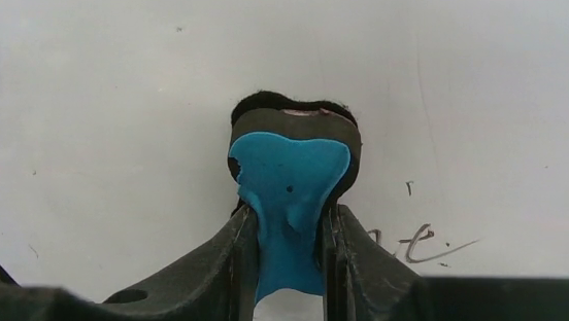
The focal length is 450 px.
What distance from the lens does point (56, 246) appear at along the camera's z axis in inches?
7.53

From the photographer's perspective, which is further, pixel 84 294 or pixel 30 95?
pixel 84 294

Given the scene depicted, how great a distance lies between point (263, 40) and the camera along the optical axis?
11.8cm

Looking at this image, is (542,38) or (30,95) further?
(30,95)

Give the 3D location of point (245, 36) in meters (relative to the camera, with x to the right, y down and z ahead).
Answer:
(-0.010, -0.033, 0.118)

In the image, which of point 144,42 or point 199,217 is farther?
point 199,217

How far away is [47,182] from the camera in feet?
0.538

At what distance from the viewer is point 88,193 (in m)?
0.165

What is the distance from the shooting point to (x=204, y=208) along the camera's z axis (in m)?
0.165

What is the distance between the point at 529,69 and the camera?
11.5 cm

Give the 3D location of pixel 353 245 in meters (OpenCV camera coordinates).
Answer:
(0.016, 0.020, 0.103)

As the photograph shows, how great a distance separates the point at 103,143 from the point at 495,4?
122 millimetres

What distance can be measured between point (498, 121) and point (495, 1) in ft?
0.124

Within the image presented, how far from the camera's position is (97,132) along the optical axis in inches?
5.70

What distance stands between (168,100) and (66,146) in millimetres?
43

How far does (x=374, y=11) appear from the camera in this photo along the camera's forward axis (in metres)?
0.110
